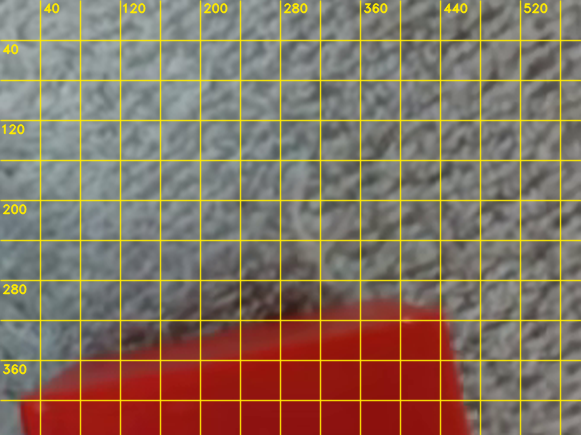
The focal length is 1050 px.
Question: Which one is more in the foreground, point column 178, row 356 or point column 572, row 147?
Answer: point column 178, row 356

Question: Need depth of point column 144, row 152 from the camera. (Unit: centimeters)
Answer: 12

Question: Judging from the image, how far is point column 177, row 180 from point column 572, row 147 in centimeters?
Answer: 5

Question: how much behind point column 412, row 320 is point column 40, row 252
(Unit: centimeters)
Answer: 3

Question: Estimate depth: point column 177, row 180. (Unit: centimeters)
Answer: 12

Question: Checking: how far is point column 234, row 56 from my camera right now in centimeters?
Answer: 12

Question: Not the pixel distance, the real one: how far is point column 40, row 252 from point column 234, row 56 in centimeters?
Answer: 3

